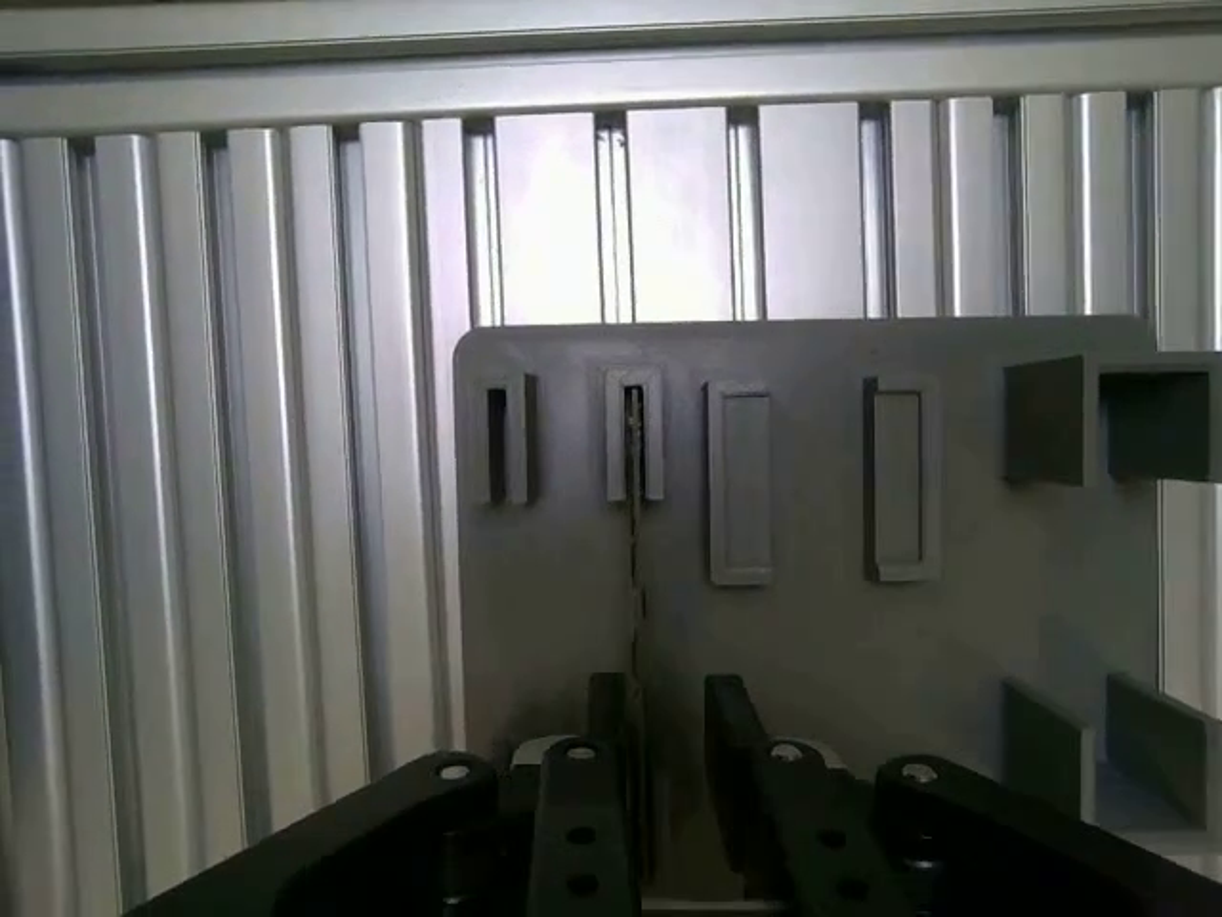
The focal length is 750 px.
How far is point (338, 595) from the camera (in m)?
0.228
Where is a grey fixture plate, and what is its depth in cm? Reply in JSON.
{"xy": [1037, 593], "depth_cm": 22.1}
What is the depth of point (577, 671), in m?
0.223
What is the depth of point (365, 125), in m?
0.224
